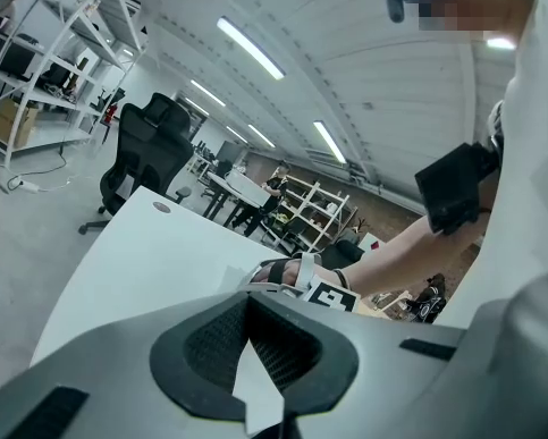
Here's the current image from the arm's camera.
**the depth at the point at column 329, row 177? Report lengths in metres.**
5.205 m

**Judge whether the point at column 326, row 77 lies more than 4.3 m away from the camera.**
no

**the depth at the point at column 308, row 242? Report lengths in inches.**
168.1 in

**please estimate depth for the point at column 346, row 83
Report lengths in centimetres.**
201.6 cm

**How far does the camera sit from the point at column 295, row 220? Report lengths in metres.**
4.331 m

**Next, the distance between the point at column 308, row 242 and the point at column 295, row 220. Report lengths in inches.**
24.3 in

